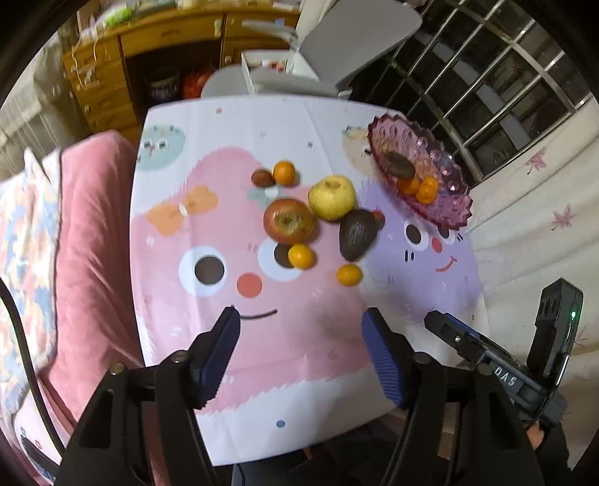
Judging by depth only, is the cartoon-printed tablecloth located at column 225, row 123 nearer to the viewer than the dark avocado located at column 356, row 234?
No
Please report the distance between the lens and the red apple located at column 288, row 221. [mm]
Looks like 285 mm.
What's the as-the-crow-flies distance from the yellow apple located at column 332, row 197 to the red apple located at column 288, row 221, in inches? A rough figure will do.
Roughly 3 in in a straight line.
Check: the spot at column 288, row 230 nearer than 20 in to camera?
Yes
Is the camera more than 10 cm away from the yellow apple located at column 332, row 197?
Yes
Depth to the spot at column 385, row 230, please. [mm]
Estimated at 384 mm.
